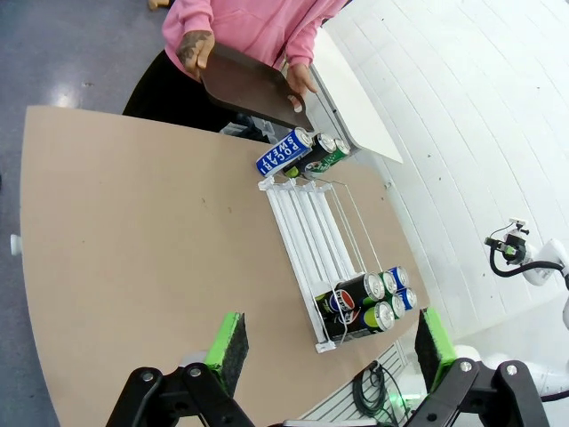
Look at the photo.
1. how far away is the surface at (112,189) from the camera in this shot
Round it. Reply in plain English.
About 45 centimeters from the camera.
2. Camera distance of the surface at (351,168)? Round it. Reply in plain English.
Approximately 107 centimeters.
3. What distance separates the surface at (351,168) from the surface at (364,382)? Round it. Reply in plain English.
It's about 70 centimeters.
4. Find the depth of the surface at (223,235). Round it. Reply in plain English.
About 57 centimeters.
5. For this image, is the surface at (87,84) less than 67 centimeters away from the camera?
Nope
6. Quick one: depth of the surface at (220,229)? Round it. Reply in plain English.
57 centimeters.
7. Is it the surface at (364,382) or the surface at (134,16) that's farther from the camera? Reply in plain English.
The surface at (134,16) is farther.
